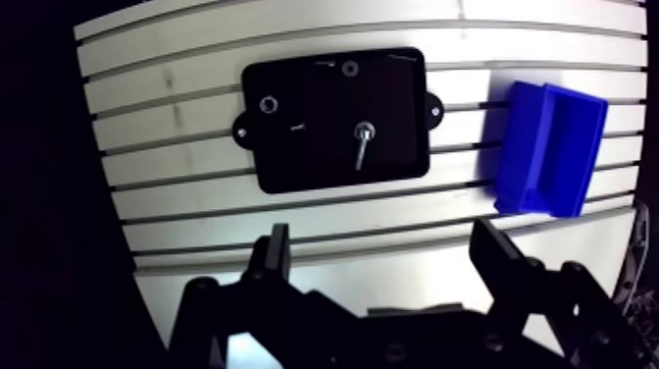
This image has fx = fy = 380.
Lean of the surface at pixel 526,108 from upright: 1 degree
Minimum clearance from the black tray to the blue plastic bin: 88 mm
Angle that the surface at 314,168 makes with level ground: 3 degrees
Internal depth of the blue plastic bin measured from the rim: 74 mm
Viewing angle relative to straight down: 21 degrees
